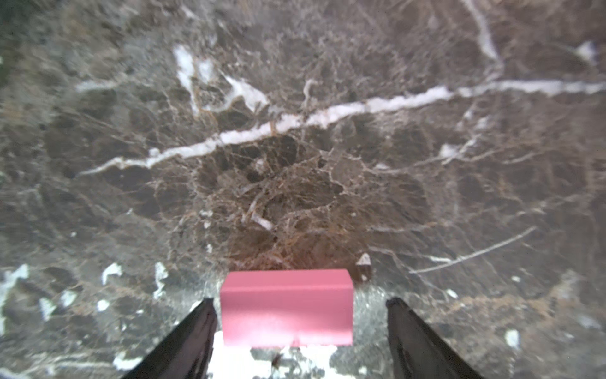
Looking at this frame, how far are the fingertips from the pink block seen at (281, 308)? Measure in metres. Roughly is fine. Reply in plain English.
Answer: Right now, the pink block seen at (281, 308) is 0.01 m from the gripper tips.
